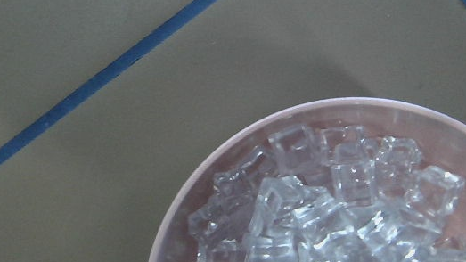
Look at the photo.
| the ice seen at (437, 189) physical width | 2.5 centimetres |
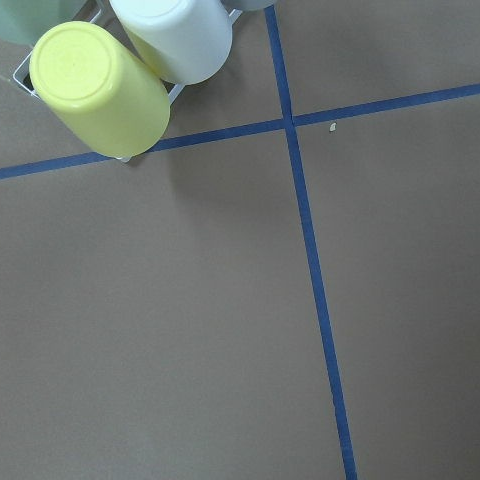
| the yellow cup physical width | 6.0 centimetres |
